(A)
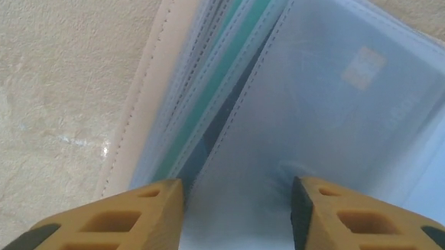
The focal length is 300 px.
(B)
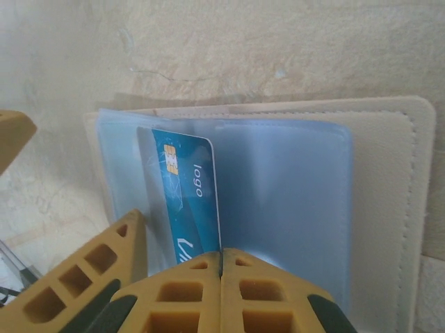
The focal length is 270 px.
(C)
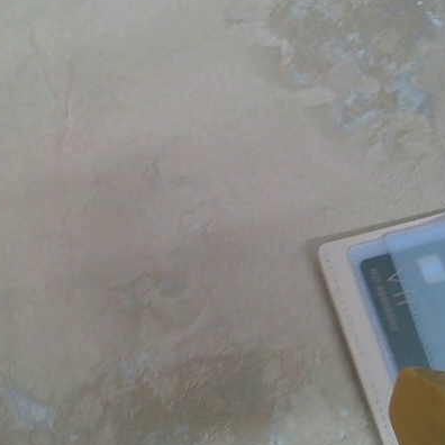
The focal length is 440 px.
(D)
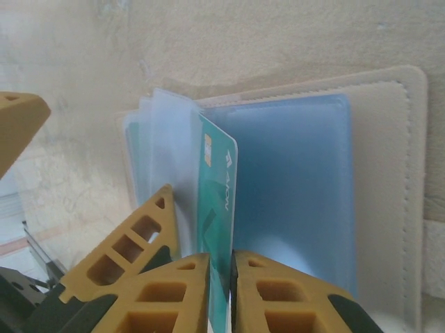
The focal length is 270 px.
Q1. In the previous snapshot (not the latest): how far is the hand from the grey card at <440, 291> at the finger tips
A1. 13.8 cm

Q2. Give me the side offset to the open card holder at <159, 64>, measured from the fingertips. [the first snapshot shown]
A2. 2.7 cm to the left

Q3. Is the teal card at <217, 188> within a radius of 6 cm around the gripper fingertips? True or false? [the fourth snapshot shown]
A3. True

